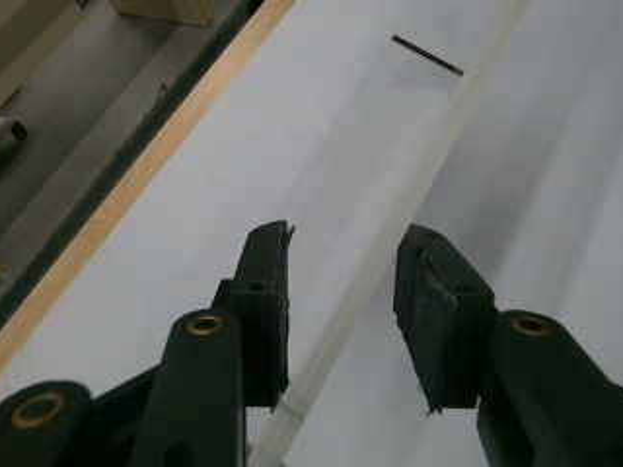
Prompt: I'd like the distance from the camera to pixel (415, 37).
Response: roughly 41.8 cm

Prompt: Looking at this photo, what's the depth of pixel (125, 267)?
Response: roughly 38.4 cm

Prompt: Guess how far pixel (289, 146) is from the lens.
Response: roughly 39.8 cm

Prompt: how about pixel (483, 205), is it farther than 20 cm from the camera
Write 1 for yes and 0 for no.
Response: 1

